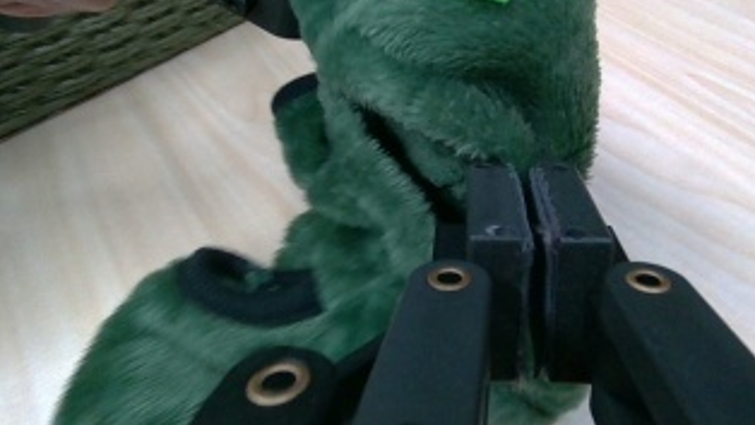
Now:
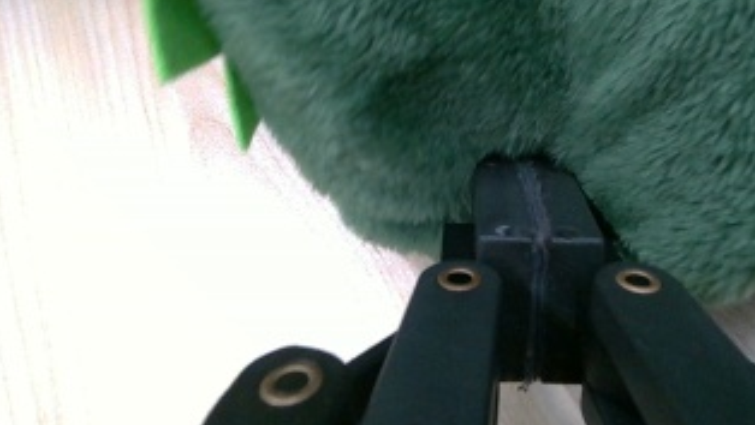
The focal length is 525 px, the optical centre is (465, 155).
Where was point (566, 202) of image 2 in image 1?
on the gripper
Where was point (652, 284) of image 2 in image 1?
on the gripper
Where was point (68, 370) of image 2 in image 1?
out of view
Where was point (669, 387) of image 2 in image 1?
on the gripper
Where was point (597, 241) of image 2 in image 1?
on the gripper
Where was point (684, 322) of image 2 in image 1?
on the gripper
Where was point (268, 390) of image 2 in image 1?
on the gripper
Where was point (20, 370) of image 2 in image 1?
out of view
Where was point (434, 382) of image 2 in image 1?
on the gripper
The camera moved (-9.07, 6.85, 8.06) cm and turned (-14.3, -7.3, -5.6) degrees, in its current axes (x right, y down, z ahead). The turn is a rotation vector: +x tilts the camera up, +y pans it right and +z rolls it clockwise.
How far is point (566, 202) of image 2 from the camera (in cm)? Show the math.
Same point in image 1: it moves with the camera, so can't triangulate
Estimated depth ≈ 8.1 cm
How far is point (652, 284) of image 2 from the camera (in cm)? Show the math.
Same point in image 1: it moves with the camera, so can't triangulate
Estimated depth ≈ 6.8 cm
